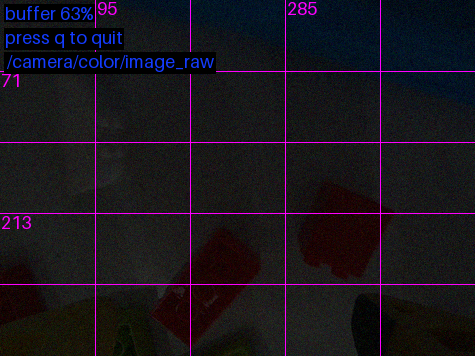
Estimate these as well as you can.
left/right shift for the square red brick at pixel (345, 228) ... 0.05 m right.
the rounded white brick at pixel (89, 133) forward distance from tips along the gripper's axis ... 0.09 m.
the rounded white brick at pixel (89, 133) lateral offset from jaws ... 0.07 m left.
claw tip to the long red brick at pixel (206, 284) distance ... 0.09 m.
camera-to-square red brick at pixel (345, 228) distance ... 0.16 m.
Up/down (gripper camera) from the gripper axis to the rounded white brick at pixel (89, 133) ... Up.
